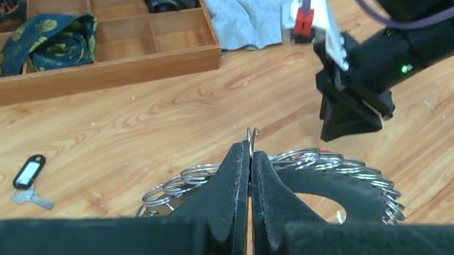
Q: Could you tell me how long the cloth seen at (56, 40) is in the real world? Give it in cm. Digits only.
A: 12.8
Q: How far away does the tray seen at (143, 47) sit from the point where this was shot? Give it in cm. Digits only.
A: 59.1
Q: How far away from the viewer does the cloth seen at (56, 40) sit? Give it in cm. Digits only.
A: 52.5
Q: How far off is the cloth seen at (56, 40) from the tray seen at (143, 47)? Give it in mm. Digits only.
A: 122
